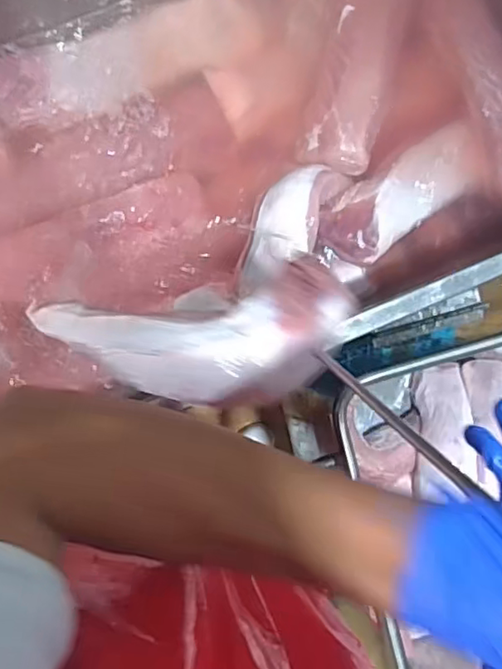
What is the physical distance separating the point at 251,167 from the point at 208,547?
2.949 feet

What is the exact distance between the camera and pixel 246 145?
1.067 meters

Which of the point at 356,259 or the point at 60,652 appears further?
the point at 356,259

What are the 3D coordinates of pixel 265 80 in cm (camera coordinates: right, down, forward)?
(2.4, -44.5, 105.4)

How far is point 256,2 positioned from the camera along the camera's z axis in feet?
3.482

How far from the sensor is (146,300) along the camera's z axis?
912mm

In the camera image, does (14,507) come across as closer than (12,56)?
Yes

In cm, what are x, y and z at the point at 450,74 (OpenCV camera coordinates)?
(35.5, -46.4, 107.3)

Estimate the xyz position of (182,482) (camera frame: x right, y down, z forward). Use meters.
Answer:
(-0.030, 0.065, 0.266)

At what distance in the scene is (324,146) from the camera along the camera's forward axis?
3.358 ft

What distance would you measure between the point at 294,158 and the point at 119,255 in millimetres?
346

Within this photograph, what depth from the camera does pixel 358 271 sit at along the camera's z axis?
3.383 feet

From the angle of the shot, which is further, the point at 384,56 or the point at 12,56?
the point at 384,56

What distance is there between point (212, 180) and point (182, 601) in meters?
0.875

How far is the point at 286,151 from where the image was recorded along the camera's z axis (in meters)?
1.057

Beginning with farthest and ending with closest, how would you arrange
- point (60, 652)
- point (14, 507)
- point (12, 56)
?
1. point (12, 56)
2. point (14, 507)
3. point (60, 652)

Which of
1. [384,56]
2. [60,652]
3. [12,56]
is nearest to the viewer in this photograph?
[60,652]

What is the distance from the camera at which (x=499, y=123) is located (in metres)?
1.061

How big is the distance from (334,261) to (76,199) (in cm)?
44.6

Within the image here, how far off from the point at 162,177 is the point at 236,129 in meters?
0.167

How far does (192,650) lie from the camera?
25.8cm

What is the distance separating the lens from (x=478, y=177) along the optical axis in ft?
3.460

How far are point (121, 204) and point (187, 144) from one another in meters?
0.164
